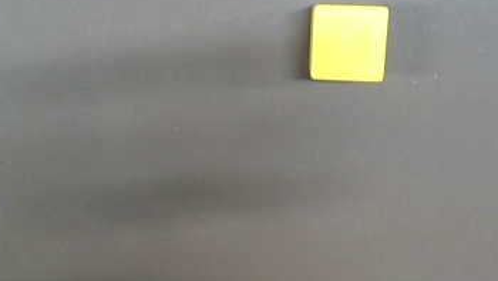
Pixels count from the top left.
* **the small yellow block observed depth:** 379 mm
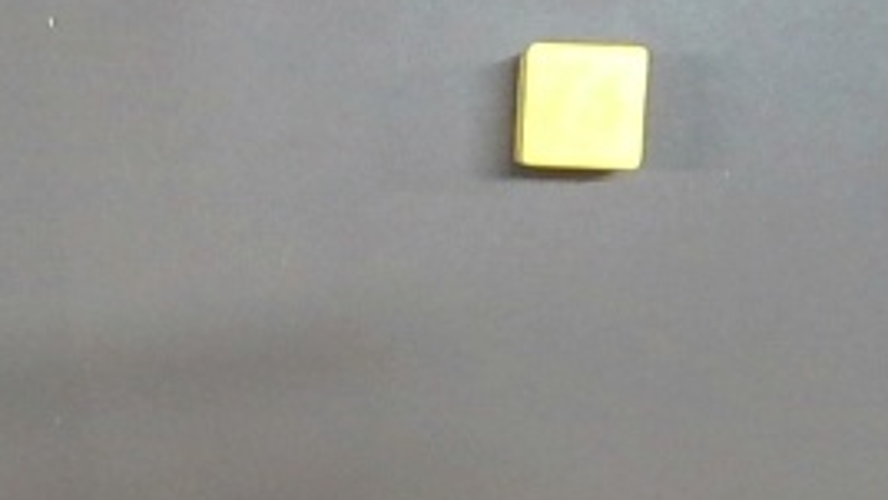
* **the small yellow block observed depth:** 541 mm
